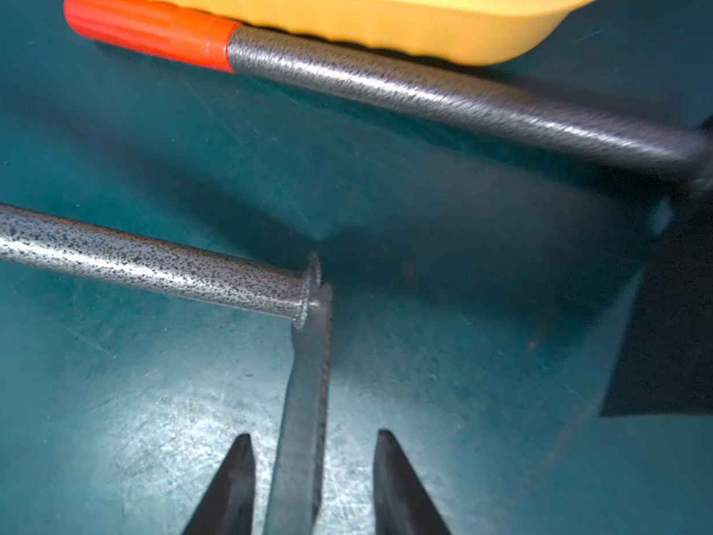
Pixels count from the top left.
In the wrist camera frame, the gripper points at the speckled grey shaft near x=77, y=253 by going up.
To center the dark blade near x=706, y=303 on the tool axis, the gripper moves 13.8 cm to the right and 1.0 cm up.
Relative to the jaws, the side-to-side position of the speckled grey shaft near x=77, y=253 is 9.4 cm to the left.
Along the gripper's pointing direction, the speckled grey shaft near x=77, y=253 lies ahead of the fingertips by 7.2 cm.
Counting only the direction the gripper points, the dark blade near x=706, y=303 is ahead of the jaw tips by 5.5 cm.
